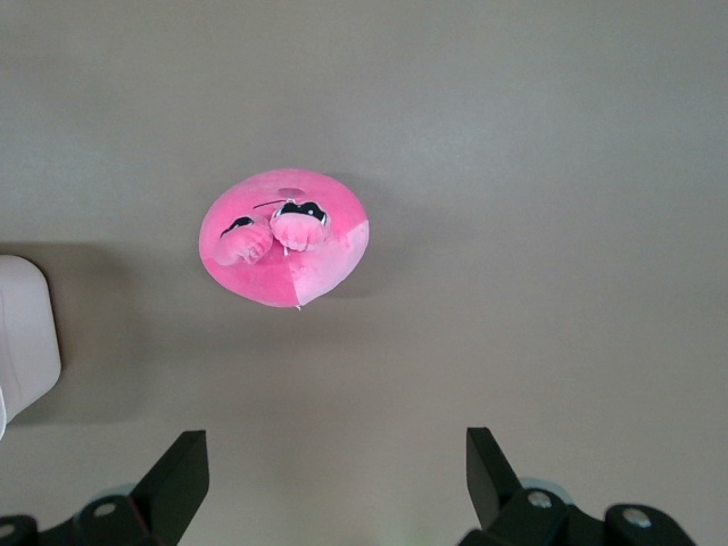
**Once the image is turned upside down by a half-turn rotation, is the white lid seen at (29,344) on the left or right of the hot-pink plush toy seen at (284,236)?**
Right.

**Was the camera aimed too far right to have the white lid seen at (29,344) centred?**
Yes.

